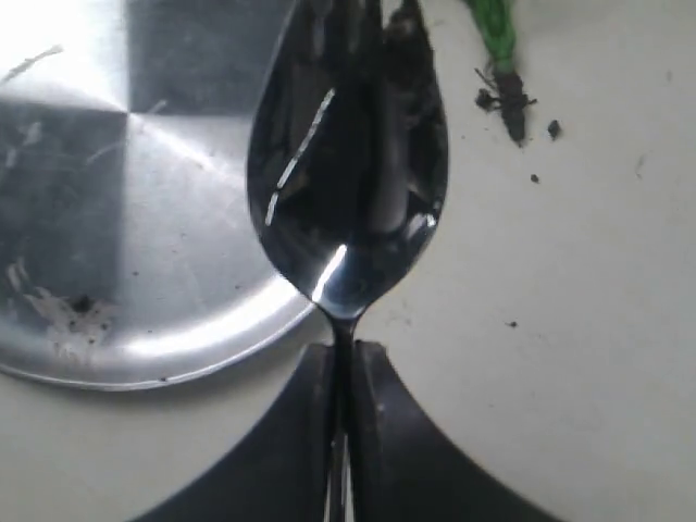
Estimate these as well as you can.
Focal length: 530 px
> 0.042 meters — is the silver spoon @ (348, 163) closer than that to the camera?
no
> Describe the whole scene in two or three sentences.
A shiny, dark-looking spoon is held upright in the middle of the view, with dark gripper fingers at the bottom. Behind it, a round silver metal plate or lid lies on the left of a pale surface. At the top right is part of a green object with a dark end, with a few dark crumbs scattered nearby.
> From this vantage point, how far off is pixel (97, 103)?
about 0.266 meters
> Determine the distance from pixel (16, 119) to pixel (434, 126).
about 0.241 meters
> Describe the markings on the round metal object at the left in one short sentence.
It has smudges and dark specks on its shiny surface.
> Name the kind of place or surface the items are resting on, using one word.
Tabletop
